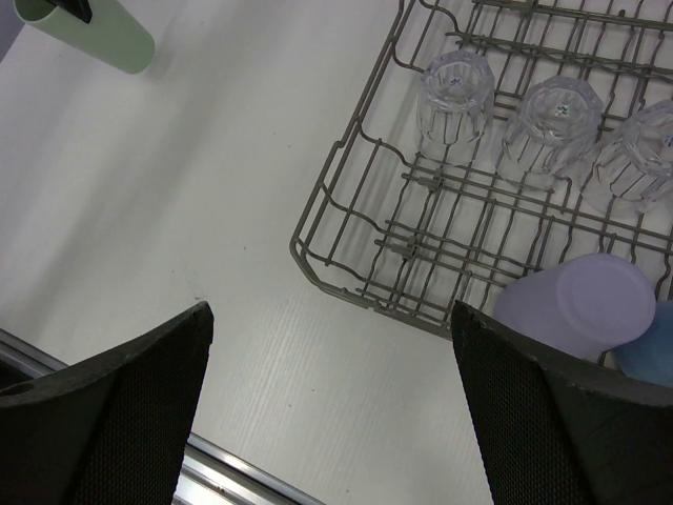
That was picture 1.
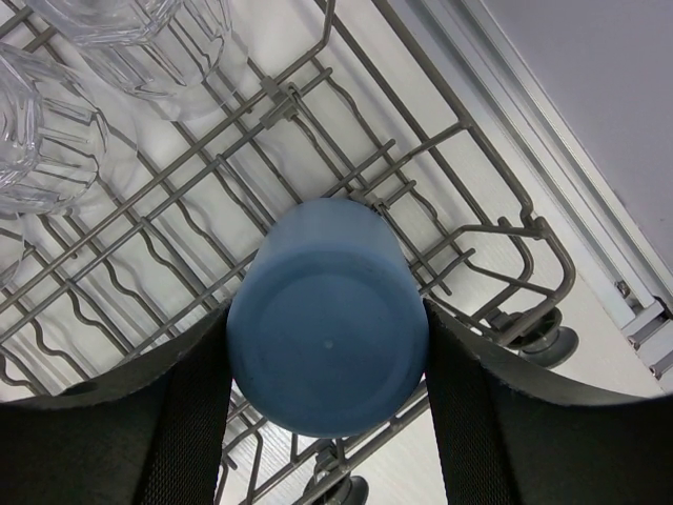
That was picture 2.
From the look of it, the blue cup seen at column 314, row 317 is 5 inches from the camera.
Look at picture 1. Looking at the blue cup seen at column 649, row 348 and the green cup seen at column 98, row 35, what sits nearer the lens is the blue cup.
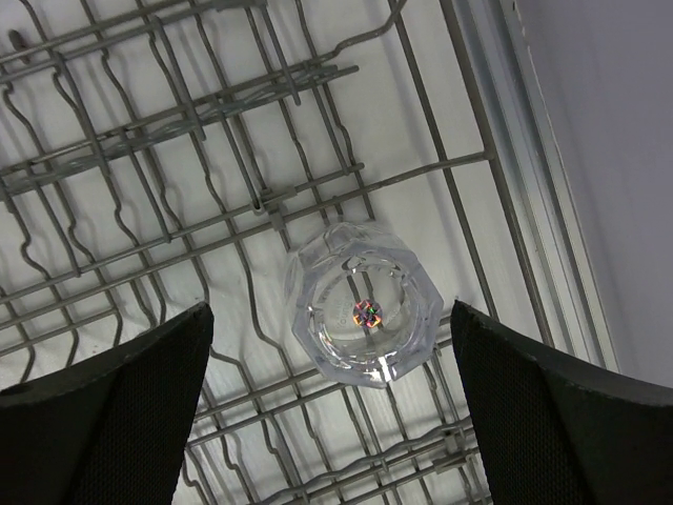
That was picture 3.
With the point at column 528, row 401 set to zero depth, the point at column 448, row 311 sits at 7 inches.
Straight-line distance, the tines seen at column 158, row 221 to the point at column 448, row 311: 8 inches.
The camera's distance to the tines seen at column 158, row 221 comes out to 10 inches.
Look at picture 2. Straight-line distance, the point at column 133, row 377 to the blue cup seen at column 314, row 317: 2 inches.
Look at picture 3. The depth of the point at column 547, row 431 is 3 inches.
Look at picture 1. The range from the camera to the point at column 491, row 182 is 17 inches.
